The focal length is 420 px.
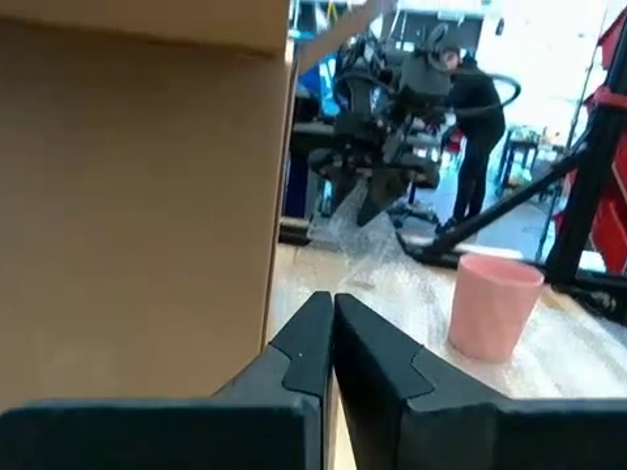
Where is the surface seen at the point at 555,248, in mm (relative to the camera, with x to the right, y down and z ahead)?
(421, 24, 748)

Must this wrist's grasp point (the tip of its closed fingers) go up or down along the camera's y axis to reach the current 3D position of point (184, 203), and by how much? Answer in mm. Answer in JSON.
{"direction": "up", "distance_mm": 39}

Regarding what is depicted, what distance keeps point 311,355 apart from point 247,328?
213 millimetres

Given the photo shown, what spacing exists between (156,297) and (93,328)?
0.161 ft

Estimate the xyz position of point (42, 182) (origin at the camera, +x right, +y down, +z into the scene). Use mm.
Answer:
(-159, -31, 241)

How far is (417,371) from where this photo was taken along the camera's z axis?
0.07 m

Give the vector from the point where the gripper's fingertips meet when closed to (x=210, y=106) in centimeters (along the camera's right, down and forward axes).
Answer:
(-6.4, -9.2, 12.6)

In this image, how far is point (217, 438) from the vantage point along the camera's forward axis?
3.4 centimetres

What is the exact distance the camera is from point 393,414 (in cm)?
6.1

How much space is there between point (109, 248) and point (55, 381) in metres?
0.11

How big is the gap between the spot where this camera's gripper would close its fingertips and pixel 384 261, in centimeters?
64.8

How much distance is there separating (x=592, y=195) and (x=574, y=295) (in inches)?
7.23

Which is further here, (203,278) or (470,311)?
(470,311)

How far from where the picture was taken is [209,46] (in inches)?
8.91

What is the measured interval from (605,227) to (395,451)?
252.1cm

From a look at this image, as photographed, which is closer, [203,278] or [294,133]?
[203,278]

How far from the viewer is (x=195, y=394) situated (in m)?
0.29

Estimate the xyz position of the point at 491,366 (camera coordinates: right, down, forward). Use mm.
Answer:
(195, 144, 468)

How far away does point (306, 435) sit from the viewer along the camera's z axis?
35 mm

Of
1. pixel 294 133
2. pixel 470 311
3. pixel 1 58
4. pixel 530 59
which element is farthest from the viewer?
pixel 530 59

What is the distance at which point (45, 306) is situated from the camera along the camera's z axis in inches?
10.39

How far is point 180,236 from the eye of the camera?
25.5 centimetres

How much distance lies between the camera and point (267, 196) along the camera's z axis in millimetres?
253

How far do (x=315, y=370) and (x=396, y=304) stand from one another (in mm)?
536

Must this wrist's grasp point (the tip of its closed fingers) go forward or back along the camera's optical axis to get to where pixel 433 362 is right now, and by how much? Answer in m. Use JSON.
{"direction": "back", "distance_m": 0.040}

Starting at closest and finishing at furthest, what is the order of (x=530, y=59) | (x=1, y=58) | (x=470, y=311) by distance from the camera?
(x=1, y=58) → (x=470, y=311) → (x=530, y=59)

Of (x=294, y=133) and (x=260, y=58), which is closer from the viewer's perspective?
(x=260, y=58)
